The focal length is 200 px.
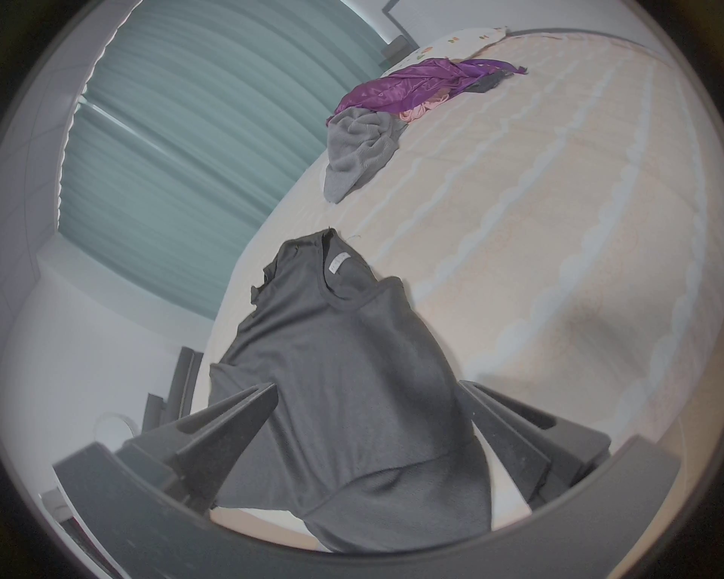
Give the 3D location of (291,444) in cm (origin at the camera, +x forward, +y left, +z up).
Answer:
(16.4, 7.3, -16.1)

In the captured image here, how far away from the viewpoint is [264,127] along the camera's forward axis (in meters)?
1.05

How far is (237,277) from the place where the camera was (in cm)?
95.2

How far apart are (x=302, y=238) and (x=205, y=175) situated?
154.9 centimetres

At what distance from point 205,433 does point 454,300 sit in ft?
0.51

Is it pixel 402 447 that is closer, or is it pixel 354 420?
pixel 402 447

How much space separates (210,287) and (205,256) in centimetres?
41.1

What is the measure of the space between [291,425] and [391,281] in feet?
0.60

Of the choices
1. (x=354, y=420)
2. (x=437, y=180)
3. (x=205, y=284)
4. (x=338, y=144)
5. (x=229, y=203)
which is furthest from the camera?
(x=205, y=284)

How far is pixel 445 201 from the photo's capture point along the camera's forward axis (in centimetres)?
18.2

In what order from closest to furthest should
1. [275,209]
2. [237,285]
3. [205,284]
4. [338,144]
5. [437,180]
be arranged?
[437,180]
[338,144]
[237,285]
[275,209]
[205,284]

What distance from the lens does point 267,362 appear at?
10.73 inches

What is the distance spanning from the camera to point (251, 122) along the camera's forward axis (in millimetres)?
993

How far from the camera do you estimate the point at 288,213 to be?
719mm

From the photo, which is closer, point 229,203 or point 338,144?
point 338,144

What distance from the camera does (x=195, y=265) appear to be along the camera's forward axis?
1618 mm

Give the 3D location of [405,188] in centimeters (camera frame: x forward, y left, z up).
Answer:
(24.1, -5.9, 13.5)

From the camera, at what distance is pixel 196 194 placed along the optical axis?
3.929ft

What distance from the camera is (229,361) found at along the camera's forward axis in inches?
15.94

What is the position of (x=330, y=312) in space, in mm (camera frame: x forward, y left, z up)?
(221, 36, -26)

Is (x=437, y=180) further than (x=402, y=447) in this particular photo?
Yes

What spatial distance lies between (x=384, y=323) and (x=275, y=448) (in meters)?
0.20

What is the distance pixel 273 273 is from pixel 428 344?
387 mm
